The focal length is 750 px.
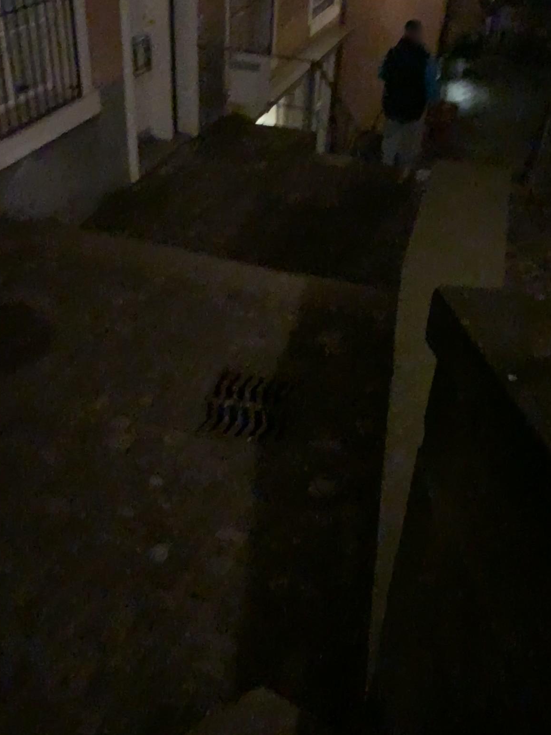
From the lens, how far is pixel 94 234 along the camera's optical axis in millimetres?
4569

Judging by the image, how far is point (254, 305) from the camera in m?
3.98

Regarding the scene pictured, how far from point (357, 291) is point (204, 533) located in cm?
198

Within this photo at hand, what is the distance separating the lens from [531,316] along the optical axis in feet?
3.46

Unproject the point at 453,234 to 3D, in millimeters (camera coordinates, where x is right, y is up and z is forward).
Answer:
(946, 706, 3988)

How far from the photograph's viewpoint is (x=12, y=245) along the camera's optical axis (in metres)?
4.38

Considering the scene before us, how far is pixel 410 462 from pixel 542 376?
171cm

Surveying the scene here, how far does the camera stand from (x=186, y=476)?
2903mm

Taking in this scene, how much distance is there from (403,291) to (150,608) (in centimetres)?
187

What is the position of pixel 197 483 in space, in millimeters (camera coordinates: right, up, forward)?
(-297, -441, 2872)

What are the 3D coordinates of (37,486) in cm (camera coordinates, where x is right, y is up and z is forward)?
(-88, -44, 280)

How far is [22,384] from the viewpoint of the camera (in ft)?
10.8

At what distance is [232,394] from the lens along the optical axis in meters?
3.36

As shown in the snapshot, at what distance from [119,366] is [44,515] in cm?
95

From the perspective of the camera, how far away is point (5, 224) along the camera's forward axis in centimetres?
460

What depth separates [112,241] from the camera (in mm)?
4457
